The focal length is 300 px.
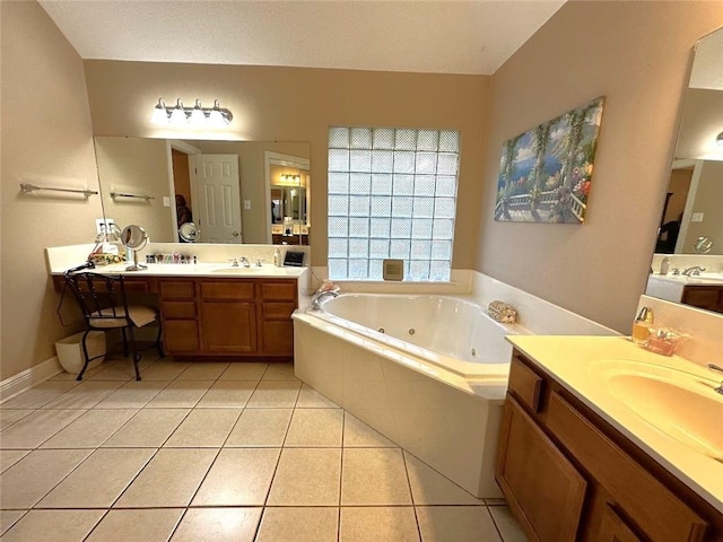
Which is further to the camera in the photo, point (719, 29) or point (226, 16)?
point (226, 16)

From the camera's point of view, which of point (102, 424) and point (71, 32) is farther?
point (71, 32)

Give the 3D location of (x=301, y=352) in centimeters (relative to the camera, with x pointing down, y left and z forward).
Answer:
(62, 46, 230)

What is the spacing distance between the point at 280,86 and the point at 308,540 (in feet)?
9.93

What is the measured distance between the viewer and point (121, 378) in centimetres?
231

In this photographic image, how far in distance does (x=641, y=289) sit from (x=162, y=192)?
3405 millimetres

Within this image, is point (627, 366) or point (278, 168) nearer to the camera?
point (627, 366)

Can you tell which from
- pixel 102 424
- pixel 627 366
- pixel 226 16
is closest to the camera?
pixel 627 366

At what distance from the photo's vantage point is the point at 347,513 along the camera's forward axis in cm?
131

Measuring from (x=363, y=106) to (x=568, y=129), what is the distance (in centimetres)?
163

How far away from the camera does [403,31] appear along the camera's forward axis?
225cm

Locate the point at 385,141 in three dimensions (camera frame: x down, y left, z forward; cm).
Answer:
(-117, -22, 275)

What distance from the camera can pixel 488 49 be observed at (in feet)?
7.61

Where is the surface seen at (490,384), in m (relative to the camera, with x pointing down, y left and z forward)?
(0.53, -0.61, 1.42)

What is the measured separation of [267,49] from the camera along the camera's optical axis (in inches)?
94.5

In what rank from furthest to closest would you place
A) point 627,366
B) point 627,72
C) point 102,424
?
point 102,424
point 627,72
point 627,366

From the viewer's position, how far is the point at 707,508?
1.78 feet

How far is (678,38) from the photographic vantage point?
1.14m

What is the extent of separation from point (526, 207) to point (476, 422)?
142cm

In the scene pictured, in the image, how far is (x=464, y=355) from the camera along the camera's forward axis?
96.7 inches

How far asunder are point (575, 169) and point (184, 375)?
2970mm

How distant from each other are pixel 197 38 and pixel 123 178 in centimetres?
134

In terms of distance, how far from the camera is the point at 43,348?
224cm
